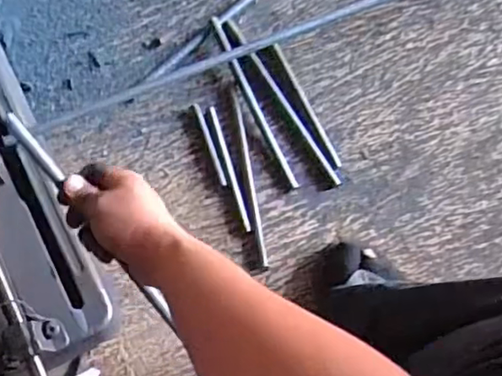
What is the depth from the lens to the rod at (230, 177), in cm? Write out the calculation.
Edges: (208, 108), (249, 232)
Real size across the view ~ 16.0 cm
Size in the image = sqrt((249 - 208)**2 + (232 - 108)**2) = 131 px
Focal length ~ 580 px
Distance = focal length * real size / size in the image = 580 * 16.0 / 131 = 70.8 cm
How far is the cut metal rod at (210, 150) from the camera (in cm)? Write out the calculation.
Edges: (194, 103), (226, 185)
Real size across the view ~ 10.9 cm
Size in the image = sqrt((226 - 194)**2 + (185 - 103)**2) = 88 px
Distance = focal length * real size / size in the image = 580 * 10.9 / 88 = 71.8 cm
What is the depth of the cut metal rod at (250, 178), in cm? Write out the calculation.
Edges: (233, 88), (262, 270)
Real size across the view ~ 22.5 cm
Size in the image = sqrt((262 - 233)**2 + (270 - 88)**2) = 184 px
Distance = focal length * real size / size in the image = 580 * 22.5 / 184 = 70.9 cm
